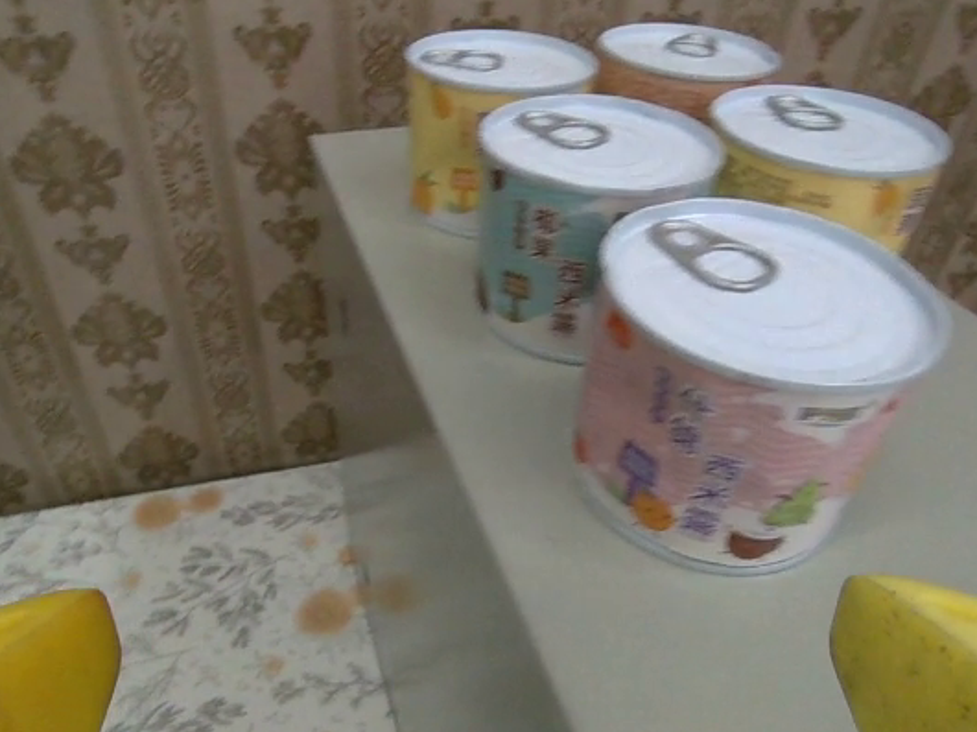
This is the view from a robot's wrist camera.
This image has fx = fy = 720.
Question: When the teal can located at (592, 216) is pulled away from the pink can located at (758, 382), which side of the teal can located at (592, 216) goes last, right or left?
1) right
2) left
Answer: 1)

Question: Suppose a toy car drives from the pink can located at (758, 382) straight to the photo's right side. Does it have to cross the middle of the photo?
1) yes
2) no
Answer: 2)

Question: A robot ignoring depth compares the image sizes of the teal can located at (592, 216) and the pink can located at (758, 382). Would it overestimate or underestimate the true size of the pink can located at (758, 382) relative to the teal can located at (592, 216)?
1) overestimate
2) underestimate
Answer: 1)

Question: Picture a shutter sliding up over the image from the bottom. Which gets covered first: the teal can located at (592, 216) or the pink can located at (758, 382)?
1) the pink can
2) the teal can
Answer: 1)

